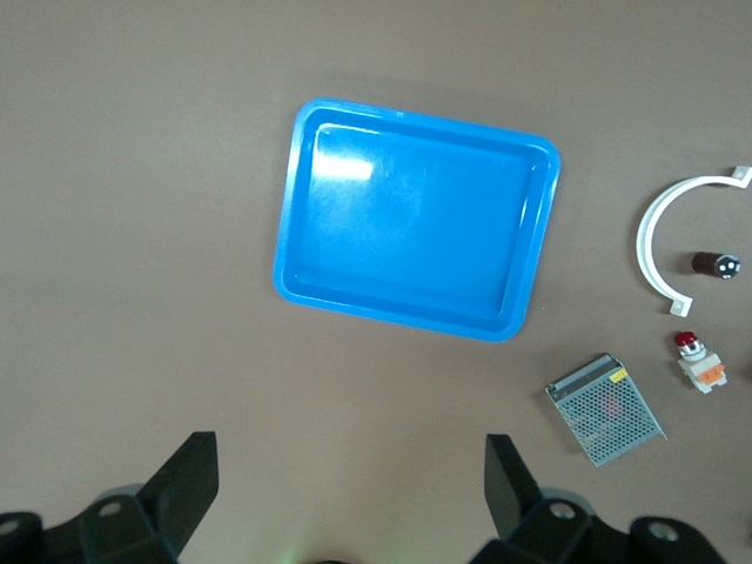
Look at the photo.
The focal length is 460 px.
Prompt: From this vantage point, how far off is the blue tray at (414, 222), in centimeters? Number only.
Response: 60.6

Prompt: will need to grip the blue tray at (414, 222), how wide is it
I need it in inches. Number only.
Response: 13.0

